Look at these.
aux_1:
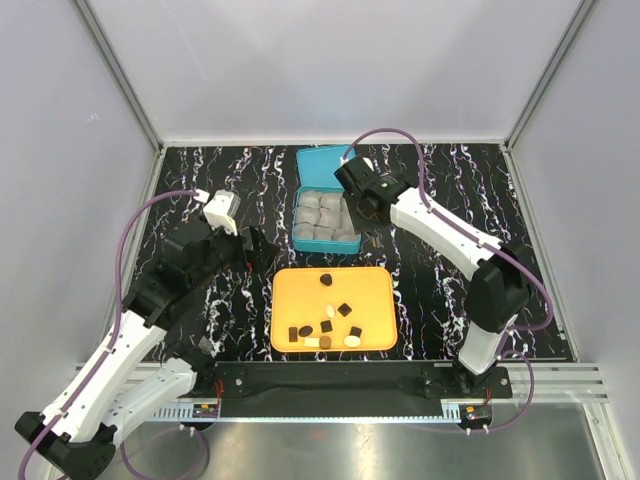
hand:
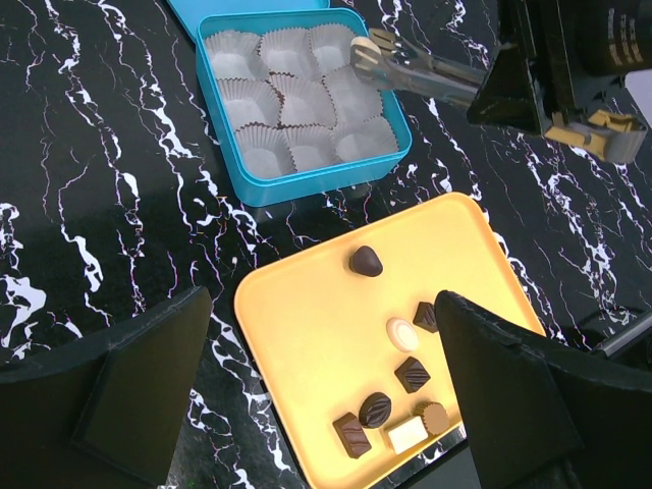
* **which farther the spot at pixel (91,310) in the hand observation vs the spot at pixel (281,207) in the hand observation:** spot at pixel (281,207) in the hand observation
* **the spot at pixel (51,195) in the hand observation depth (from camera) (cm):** 35
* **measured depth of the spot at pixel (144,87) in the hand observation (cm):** 40
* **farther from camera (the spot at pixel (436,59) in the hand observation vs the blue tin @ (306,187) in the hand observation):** blue tin @ (306,187) in the hand observation
